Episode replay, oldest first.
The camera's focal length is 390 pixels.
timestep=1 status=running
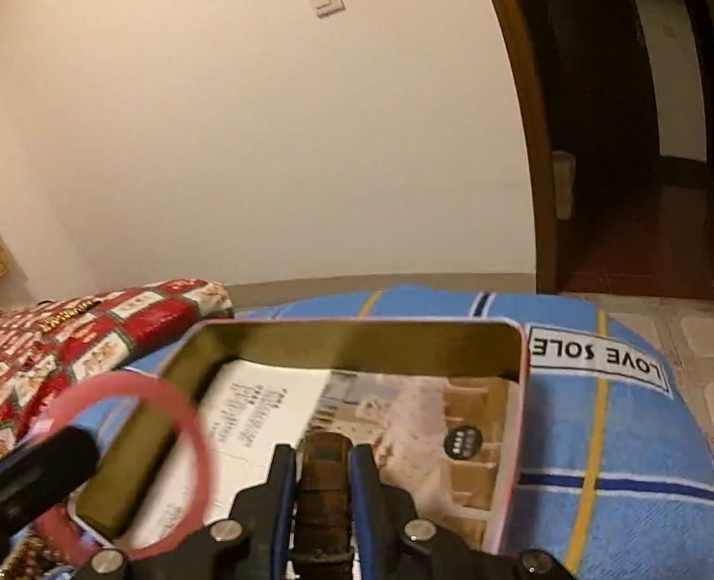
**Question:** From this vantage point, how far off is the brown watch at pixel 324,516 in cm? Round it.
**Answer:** The brown watch at pixel 324,516 sits about 9 cm away.

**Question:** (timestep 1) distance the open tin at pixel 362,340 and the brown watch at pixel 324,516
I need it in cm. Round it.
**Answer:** Approximately 11 cm.

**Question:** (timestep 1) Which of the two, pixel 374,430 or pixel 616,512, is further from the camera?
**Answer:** Pixel 374,430 is further away.

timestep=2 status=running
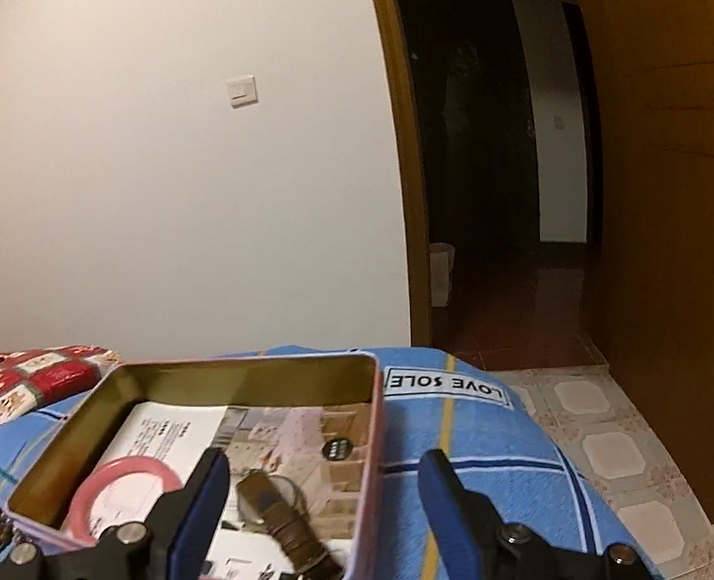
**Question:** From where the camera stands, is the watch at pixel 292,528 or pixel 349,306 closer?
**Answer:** The watch at pixel 292,528 is closer to the camera.

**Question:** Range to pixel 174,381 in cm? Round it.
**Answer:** It's about 25 cm away.

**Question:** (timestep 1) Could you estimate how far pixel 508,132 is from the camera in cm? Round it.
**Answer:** About 97 cm.

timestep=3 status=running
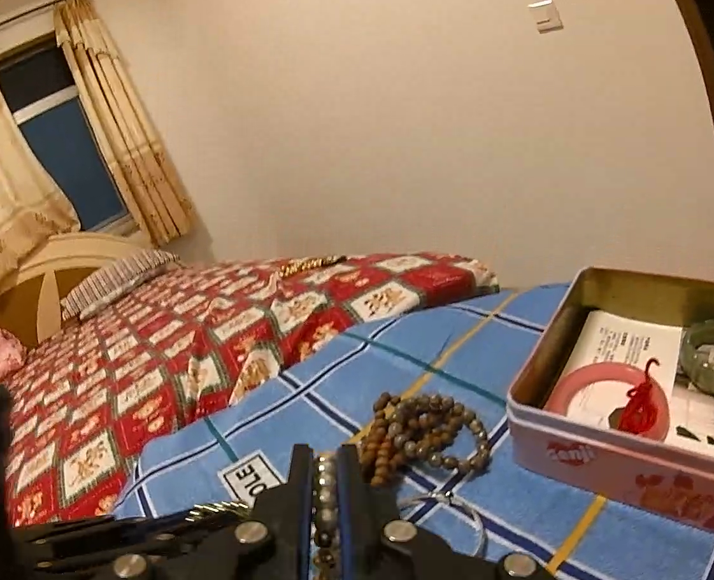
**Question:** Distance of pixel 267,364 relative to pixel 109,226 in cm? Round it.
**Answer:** That's roughly 194 cm.

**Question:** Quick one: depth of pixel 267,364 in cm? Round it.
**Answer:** Roughly 40 cm.

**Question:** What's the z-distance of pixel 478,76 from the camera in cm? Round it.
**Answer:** I'd say 111 cm.

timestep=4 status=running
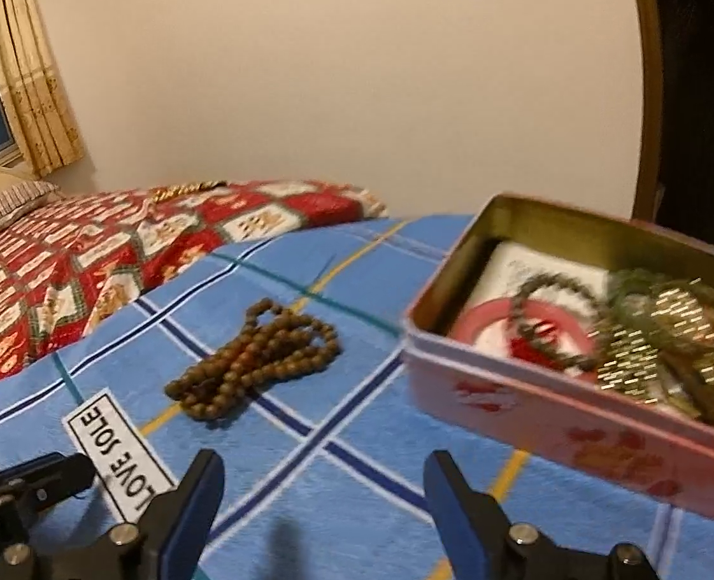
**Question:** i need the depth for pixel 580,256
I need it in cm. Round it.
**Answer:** Around 23 cm.

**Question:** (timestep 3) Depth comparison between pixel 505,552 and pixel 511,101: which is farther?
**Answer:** Pixel 511,101 is further.

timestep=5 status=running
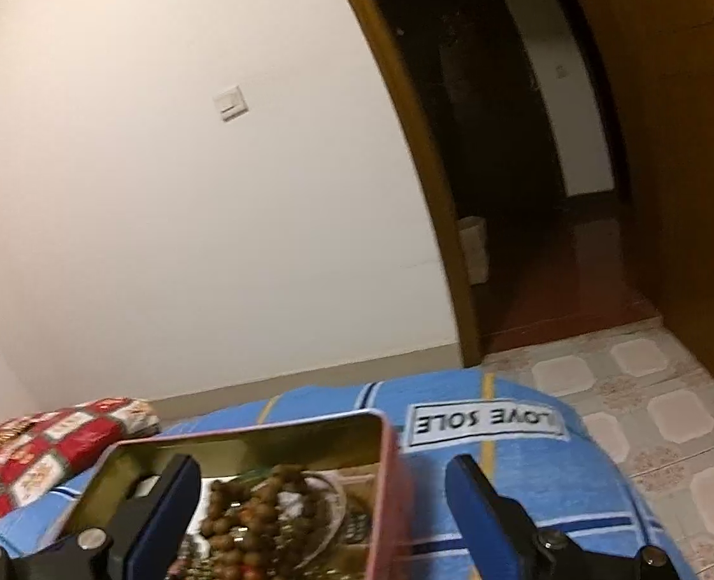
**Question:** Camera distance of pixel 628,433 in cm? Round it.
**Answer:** The camera is 77 cm from pixel 628,433.

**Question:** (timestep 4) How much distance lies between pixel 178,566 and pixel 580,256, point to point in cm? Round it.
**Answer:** Just about 27 cm.

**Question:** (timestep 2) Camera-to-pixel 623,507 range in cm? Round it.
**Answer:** Its depth is about 69 cm.

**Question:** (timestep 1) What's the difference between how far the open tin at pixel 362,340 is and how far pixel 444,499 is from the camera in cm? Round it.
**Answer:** Depth difference is 6 cm.

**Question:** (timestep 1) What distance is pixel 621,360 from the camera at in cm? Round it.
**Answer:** 17 cm, roughly.

